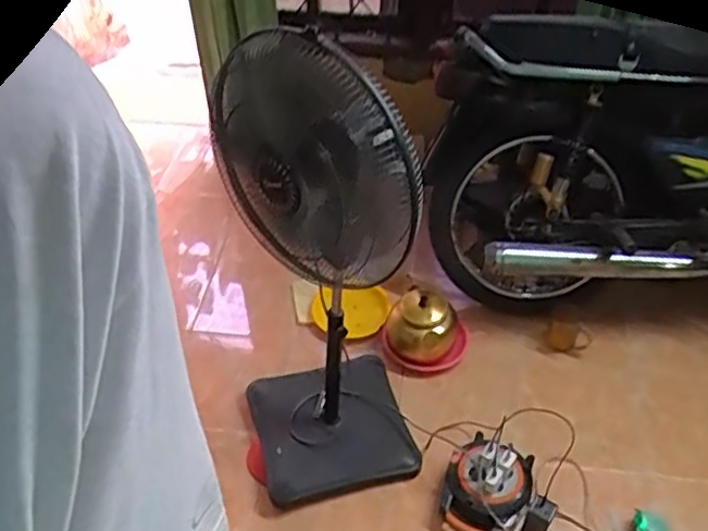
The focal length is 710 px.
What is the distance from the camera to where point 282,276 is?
2.112 meters

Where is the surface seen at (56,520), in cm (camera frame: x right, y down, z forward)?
(-10.0, 8.5, 23.9)

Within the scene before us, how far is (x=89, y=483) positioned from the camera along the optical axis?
0.252m

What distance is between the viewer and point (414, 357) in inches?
69.14

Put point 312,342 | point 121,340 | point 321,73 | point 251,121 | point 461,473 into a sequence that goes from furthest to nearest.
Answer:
point 312,342 → point 461,473 → point 251,121 → point 321,73 → point 121,340

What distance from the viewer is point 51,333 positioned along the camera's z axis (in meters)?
0.220

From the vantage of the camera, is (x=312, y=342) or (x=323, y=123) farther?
(x=312, y=342)

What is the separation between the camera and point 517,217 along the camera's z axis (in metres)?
1.881

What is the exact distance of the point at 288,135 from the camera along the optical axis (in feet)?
3.440

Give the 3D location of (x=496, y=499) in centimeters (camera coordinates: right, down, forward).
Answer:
(30.0, 49.4, 150.4)

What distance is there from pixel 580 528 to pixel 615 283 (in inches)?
23.33

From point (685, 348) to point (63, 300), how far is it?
1848 mm

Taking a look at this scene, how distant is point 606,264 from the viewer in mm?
1738

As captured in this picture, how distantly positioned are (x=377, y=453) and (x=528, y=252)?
23.61 inches

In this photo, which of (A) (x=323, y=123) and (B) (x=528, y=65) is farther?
(B) (x=528, y=65)

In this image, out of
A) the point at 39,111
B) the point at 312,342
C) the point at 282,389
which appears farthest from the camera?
the point at 312,342

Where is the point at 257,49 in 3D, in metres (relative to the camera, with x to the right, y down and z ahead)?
(-0.153, -0.340, 1.125)

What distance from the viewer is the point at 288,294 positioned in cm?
206.8

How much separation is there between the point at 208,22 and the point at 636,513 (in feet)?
6.085

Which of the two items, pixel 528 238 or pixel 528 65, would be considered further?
pixel 528 238

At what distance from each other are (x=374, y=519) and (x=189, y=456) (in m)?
1.304

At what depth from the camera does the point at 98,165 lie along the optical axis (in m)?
0.226

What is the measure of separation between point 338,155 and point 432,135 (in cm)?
94.1
